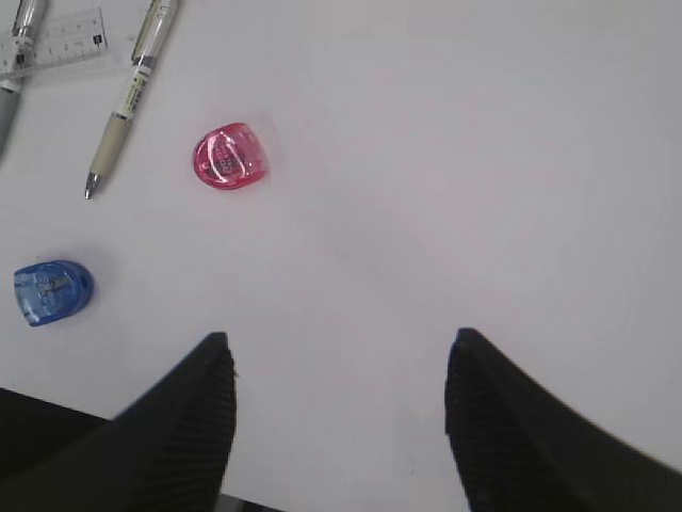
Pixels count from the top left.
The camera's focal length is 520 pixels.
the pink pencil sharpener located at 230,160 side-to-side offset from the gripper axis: 61 millimetres left
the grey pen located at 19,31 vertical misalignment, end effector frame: 54 millimetres up
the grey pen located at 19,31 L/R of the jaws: left
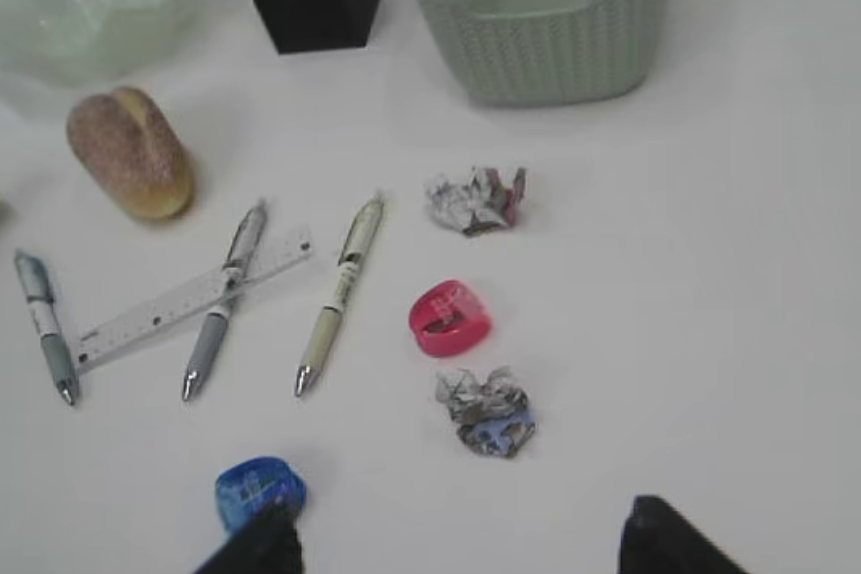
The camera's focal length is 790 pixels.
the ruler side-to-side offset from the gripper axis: 176 millimetres left
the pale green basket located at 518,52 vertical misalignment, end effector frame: 43 millimetres up
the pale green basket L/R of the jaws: right
